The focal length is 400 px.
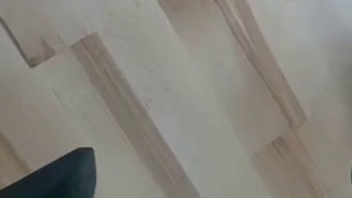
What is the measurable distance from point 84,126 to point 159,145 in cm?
4.9

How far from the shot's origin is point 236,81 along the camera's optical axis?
27.9 cm

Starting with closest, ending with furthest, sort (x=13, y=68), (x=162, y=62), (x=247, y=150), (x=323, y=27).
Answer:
(x=13, y=68) → (x=162, y=62) → (x=247, y=150) → (x=323, y=27)

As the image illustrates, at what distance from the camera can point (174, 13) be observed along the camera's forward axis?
26.3cm

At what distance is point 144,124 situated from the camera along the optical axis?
0.845ft

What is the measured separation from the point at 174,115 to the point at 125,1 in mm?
79

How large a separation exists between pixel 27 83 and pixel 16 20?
36 millimetres

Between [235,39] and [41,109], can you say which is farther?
[235,39]

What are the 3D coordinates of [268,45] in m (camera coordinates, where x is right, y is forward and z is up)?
(0.067, 0.287, 0.039)

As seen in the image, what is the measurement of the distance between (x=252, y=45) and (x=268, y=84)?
0.031 meters

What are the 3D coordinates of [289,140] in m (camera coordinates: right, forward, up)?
(0.085, 0.294, -0.031)

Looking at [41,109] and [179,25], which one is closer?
[41,109]

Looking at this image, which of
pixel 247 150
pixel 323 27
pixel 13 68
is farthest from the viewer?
pixel 323 27

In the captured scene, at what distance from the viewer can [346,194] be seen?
1.025 feet

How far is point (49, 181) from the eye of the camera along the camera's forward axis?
84 millimetres

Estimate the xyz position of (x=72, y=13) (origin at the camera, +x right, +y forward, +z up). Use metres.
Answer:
(-0.061, 0.242, 0.050)

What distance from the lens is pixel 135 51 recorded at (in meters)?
0.255

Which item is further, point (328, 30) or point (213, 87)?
point (328, 30)

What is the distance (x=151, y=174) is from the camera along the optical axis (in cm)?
26.0

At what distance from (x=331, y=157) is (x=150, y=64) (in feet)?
0.529

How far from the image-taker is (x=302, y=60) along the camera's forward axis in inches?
11.70

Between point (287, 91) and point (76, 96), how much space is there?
150 mm

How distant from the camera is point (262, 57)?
286 millimetres
